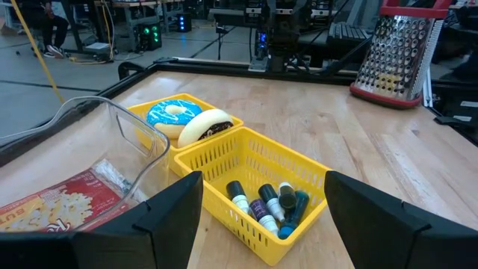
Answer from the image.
For a straight-on approach to the red snack packet at (52, 205), what lateral and vertical repositioning does the gripper need first? Answer in a sentence.

Shift it 17.9cm left and 7.5cm down.

How far away along the pointing direction is the red snack packet at (52, 205) from the gripper fingertips? Tell me briefly.

8.3cm or so.

whats the distance gripper tips -> the blue-iced donut at (173, 115)
Tell me briefly.

Close to 25.7cm.

